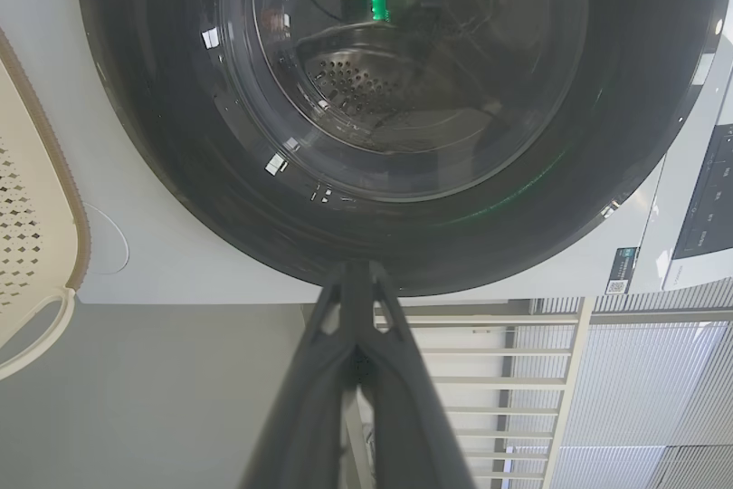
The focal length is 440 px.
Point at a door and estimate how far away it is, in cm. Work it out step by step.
Pixel: (152, 114)
Opposite edges: (103, 86), (694, 86)
Size in the image = 694 - 103 = 591 px
Physical size ≈ 44.0 cm
Depth = focal length * physical size / size in the image = 440 * 44.0 / 591 = 32.8 cm
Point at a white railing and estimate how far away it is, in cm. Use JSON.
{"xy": [496, 385], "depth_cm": 154.1}
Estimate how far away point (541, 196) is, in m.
0.37
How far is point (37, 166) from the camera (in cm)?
39.2
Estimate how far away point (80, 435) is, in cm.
55.5
